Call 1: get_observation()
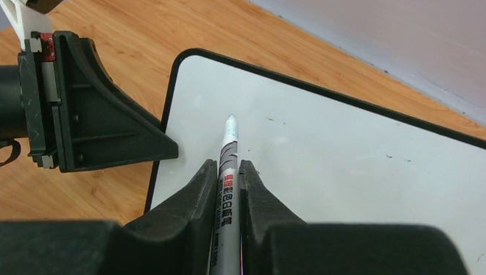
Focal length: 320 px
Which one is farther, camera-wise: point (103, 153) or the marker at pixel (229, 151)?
point (103, 153)
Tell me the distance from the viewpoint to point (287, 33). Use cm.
57.7 cm
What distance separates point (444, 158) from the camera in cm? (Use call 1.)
22.1 cm
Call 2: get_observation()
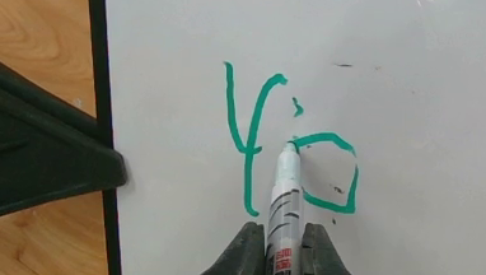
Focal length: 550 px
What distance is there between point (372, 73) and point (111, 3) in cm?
9.1 cm
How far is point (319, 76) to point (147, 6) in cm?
6.2 cm
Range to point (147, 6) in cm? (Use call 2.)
19.0 cm
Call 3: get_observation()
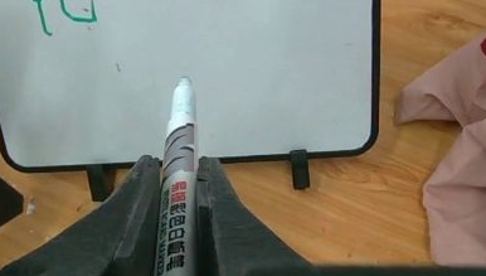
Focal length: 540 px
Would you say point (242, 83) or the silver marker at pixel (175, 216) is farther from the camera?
point (242, 83)
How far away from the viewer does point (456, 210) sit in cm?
41.3 cm
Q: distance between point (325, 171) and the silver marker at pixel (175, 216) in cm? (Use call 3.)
34.1 cm
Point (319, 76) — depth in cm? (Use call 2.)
18.2 cm
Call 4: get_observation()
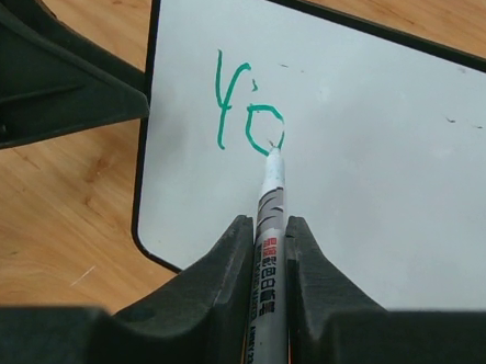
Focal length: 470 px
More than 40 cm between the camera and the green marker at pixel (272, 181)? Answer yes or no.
no
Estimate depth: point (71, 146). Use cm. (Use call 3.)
42.6 cm
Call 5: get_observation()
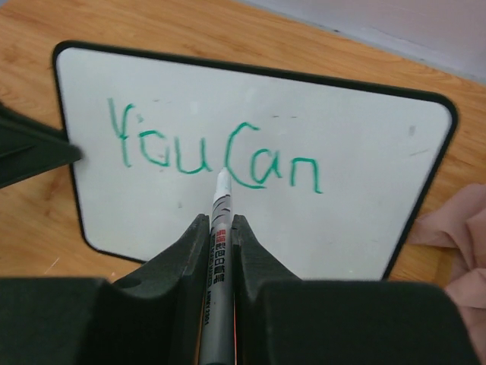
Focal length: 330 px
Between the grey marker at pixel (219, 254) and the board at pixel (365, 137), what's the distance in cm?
15.7 cm
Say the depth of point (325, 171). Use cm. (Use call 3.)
44.9 cm
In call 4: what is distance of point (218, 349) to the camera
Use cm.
7.4 cm
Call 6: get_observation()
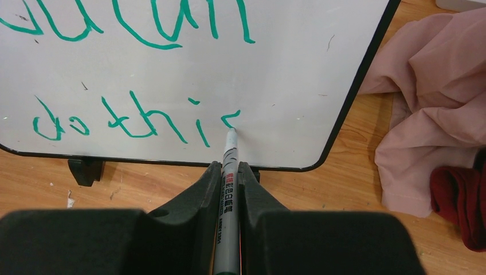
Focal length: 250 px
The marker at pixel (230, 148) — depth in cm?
16.4 cm
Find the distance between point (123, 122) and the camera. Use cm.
19.5 cm
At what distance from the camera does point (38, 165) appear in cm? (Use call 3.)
43.2 cm
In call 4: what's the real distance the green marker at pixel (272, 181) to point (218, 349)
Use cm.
10.2 cm
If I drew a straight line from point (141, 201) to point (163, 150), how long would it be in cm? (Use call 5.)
6.0 cm
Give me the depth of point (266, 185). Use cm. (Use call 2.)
20.3 cm
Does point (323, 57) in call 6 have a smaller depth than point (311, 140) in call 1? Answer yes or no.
yes
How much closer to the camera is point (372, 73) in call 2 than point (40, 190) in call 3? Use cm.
27.2 cm
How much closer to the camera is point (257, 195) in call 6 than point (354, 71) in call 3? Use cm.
30.1 cm
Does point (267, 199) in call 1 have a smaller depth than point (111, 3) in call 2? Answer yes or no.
yes
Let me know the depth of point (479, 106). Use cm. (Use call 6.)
17.6 cm
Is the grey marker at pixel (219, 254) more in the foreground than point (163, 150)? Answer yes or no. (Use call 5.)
yes
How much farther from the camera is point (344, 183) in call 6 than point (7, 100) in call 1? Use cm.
3.6 cm
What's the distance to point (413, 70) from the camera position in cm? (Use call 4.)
22.1 cm
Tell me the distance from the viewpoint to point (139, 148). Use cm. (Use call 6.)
21.5 cm
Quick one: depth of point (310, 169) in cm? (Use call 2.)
19.4 cm
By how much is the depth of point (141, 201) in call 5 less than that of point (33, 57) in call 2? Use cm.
12.6 cm
